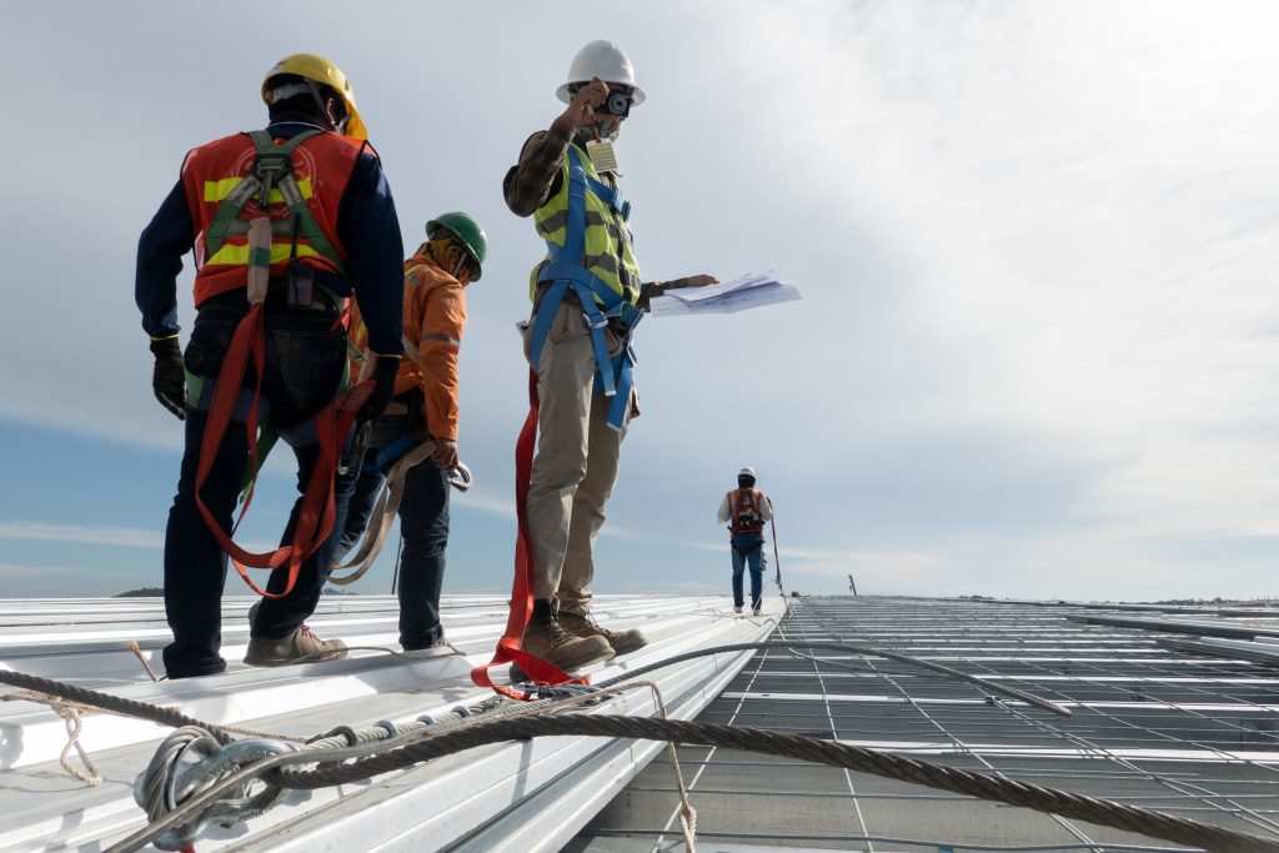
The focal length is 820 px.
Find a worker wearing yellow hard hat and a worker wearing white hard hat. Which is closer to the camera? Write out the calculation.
Worker wearing yellow hard hat: pixel (287, 315), depth ≈ 210.0 cm
Worker wearing white hard hat: pixel (580, 347), depth ≈ 257.6 cm
Comparison: 210.0 < 257.6
Closer: worker wearing yellow hard hat
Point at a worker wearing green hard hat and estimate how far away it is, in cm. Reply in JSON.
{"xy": [417, 430], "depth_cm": 266.0}
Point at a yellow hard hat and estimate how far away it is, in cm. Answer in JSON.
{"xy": [325, 76], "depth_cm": 229.1}
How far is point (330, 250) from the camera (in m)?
2.183
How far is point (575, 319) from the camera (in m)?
2.601
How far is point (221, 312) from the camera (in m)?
2.054
